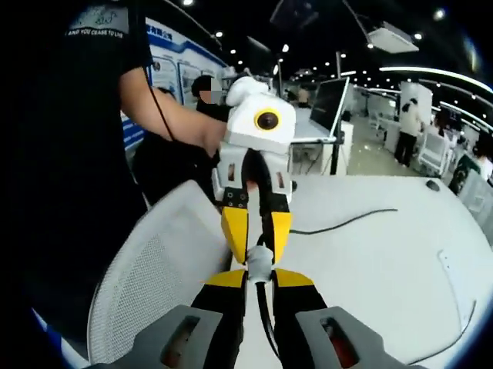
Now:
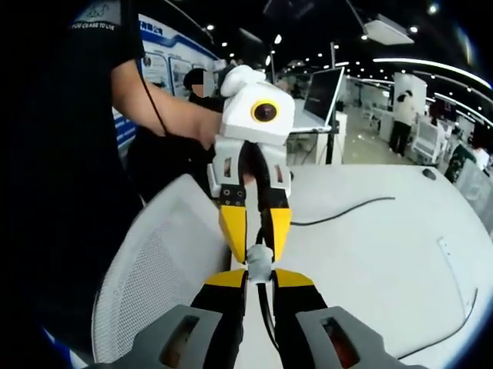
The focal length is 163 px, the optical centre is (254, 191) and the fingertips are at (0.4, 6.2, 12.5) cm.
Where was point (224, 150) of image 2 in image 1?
[228, 156]
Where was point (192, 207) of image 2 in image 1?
[196, 212]
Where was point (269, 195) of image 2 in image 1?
[271, 200]
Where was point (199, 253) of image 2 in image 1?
[201, 257]
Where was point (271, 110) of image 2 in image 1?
[273, 119]
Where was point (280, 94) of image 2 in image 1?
[282, 104]
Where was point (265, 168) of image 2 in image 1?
[267, 174]
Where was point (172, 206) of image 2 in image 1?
[176, 210]
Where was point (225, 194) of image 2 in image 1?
[228, 196]
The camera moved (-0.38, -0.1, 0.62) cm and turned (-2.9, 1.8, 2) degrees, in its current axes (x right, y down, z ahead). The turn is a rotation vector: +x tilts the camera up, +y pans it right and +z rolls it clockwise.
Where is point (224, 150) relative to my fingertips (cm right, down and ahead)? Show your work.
Match in image 1: (228, 156)
Lens distortion: small
With the camera's turn undone = (228, 156) rotated by (2.9, -1.8, -2) degrees = (221, 148)
Parallax in x = 221 − 224 = -3 px, too small to triangulate
Estimated depth ≈ 15.4 cm
Right of the camera = (x − centre x) × depth / focal length = (224 − 254) × 15.4 / 163 = -2.8 cm
Down from the camera = (y − centre y) × depth / focal length = (150 − 191) × 15.4 / 163 = -3.9 cm
Offset = (right, down, depth) − fingertips = (-2.8, -3.9, 15.4) − (0.4, 6.2, 12.5) = (-3.2, -10.1, 2.9) cm
If I closed now, would that point be between the fingertips? no
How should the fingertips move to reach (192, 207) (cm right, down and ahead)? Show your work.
Match in image 1: (196, 212)
Lens distortion: small
With the camera's turn undone = (196, 212) rotated by (2.9, -1.8, -2) degrees = (191, 206)
Parallax in x = 191 − 192 = -1 px, too small to triangulate
Estimated depth ≈ 31.3 cm
Right of the camera ≈ -12.4 cm
Down from the camera ≈ 3.4 cm
Offset = (right, down, depth) − fingertips = (-12.4, 3.4, 31.3) − (0.4, 6.2, 12.5) = (-12.8, -2.8, 18.8) cm
If I closed now, would that point be between the fingertips? no
